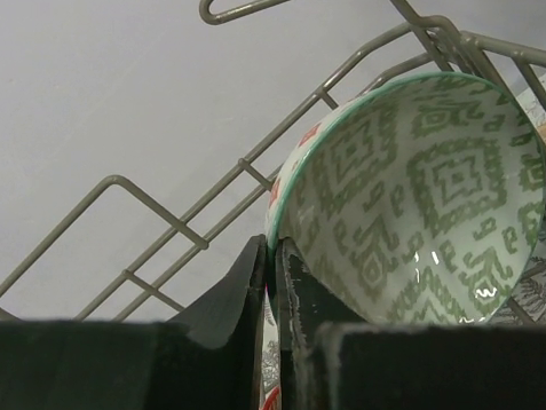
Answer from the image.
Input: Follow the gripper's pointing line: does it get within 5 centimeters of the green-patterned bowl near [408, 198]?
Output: no
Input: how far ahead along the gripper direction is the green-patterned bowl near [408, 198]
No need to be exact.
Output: 2 inches
